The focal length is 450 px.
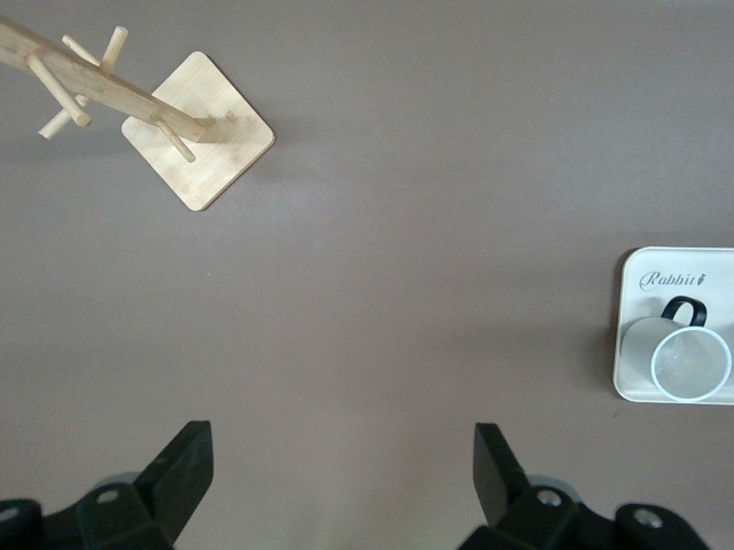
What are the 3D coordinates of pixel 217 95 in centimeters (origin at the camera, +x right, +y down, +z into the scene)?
(-21.2, -25.5, 61.1)

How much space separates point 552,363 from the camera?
637 mm

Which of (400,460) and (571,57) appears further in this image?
(400,460)

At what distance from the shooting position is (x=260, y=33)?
1.983ft

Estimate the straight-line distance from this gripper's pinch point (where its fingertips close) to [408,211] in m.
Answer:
0.489

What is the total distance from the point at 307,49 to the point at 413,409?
53.0cm

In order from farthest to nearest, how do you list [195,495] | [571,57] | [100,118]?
[100,118]
[571,57]
[195,495]

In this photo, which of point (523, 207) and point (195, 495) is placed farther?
point (523, 207)

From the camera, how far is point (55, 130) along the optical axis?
0.403m

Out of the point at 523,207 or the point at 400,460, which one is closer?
the point at 523,207

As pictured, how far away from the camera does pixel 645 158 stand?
59.6 cm

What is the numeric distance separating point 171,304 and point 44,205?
0.236m

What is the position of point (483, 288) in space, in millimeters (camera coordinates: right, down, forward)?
(159, 12, 629)

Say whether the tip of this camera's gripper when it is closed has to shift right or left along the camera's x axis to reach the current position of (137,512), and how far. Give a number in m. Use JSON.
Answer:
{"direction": "left", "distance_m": 0.042}

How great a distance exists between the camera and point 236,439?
0.676 m

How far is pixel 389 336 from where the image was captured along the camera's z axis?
25.38 inches

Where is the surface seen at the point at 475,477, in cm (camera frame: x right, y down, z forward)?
(3.5, 6.6, 14.7)

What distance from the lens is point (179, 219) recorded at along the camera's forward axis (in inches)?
25.23

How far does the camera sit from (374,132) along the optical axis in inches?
24.11

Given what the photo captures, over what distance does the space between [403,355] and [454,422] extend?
126 mm

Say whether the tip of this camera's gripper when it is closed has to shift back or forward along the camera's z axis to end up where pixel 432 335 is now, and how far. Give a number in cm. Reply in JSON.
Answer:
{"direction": "forward", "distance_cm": 47.7}

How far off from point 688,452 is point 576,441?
16.2 cm

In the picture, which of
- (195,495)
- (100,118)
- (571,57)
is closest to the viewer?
(195,495)

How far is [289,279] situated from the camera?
0.643 meters

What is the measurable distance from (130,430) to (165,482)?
674mm

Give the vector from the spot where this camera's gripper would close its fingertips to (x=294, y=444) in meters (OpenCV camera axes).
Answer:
(-0.106, 0.186, 0.507)

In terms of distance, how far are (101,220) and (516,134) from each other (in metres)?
0.605
